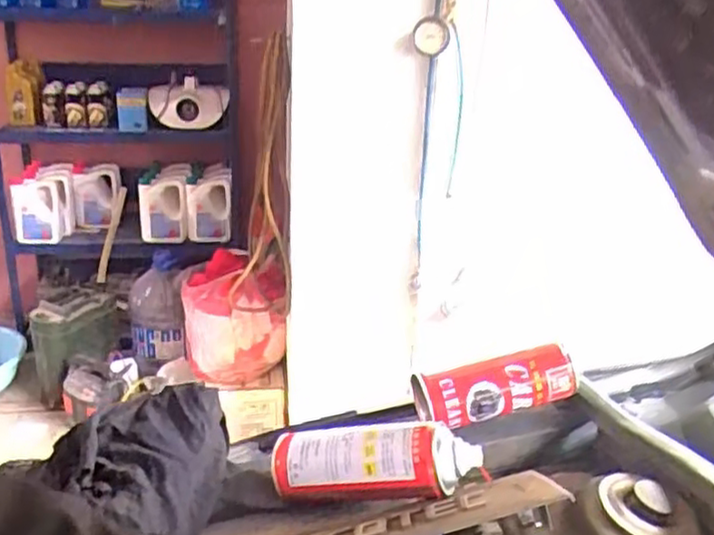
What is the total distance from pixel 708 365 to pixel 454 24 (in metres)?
0.922

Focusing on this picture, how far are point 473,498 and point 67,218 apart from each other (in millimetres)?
1903

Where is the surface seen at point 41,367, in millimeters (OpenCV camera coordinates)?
(-973, 309, 2156)

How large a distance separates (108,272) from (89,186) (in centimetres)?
32.0

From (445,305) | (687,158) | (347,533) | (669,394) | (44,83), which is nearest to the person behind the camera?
(347,533)

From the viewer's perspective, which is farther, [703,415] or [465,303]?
[465,303]

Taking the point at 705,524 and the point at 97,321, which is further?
the point at 97,321

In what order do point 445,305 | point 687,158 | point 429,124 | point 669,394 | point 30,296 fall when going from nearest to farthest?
point 687,158
point 669,394
point 429,124
point 445,305
point 30,296

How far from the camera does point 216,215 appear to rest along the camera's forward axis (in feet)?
7.365

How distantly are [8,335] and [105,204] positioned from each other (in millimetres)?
507

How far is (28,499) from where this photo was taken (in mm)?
228

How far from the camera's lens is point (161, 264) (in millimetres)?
2205

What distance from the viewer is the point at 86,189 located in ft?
7.378

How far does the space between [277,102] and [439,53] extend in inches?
18.76

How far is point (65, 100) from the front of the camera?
202.6 cm

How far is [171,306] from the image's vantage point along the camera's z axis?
2.065 metres

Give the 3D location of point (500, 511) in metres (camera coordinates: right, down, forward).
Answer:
(0.117, 0.200, 0.597)

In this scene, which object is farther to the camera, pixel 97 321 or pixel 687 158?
pixel 97 321

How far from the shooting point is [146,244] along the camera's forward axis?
2276mm

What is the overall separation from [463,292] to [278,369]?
23.68 inches

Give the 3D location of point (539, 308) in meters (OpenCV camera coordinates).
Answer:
(0.452, 0.103, 1.821)

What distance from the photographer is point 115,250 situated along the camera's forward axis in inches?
93.05

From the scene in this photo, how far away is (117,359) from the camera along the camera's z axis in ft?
6.773
